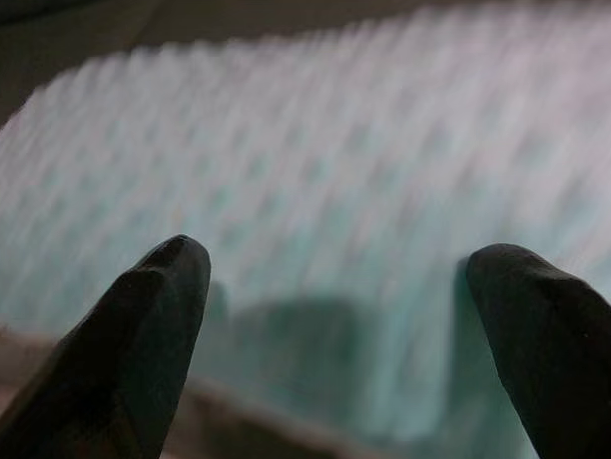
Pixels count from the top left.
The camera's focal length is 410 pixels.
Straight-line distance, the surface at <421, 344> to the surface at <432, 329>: 5 mm.
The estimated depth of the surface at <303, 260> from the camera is 126 mm.
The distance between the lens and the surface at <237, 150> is 160 mm.
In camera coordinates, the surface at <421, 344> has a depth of 107 mm.
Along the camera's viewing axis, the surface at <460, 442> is 98 mm out.
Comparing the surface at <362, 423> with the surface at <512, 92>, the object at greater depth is the surface at <512, 92>.
